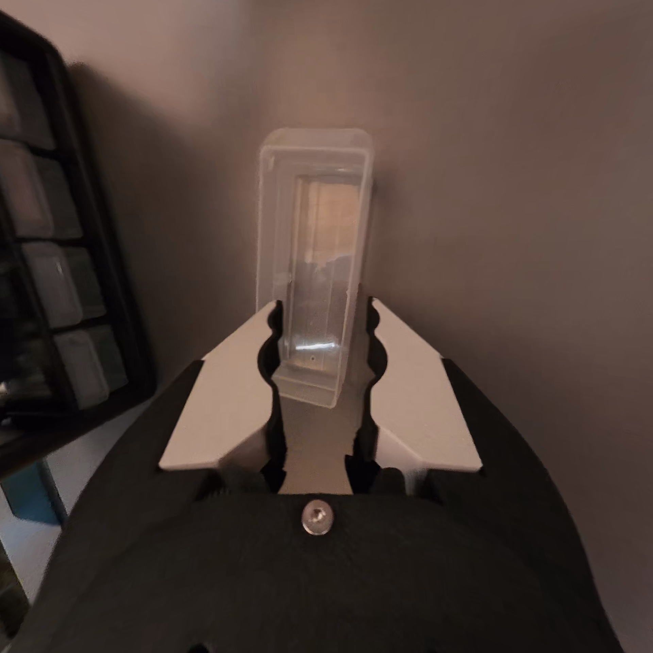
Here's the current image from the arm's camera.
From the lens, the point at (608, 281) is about 14.8 cm away.
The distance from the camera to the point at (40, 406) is 18.9 cm.
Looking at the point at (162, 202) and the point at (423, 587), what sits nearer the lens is the point at (423, 587).
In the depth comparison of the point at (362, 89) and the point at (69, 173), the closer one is the point at (362, 89).
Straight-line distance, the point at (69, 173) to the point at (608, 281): 35.2 cm.
